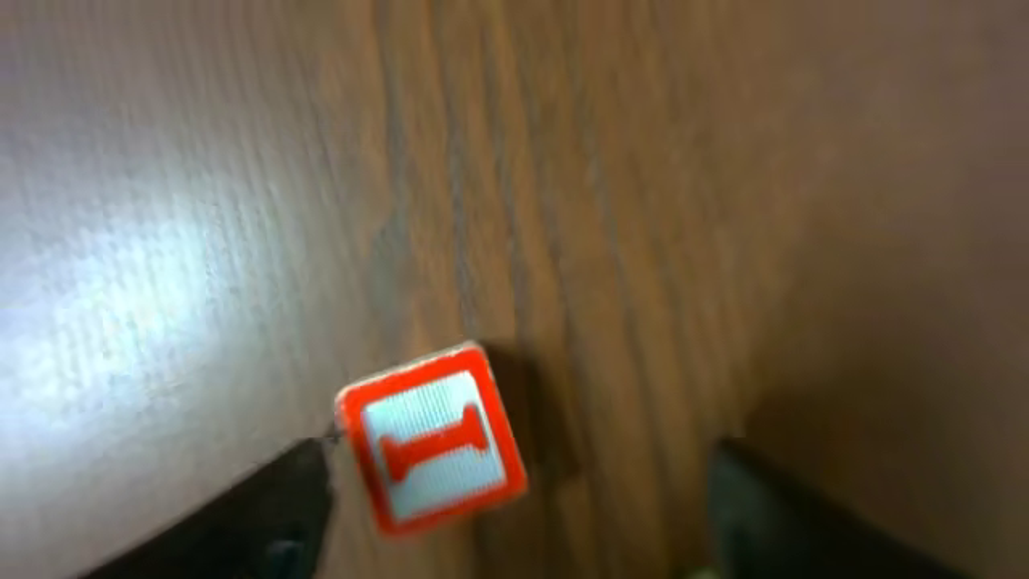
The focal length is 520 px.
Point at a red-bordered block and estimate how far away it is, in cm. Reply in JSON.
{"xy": [423, 418], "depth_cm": 9.7}
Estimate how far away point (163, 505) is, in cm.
12.3
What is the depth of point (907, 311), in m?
0.143
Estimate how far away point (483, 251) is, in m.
0.135
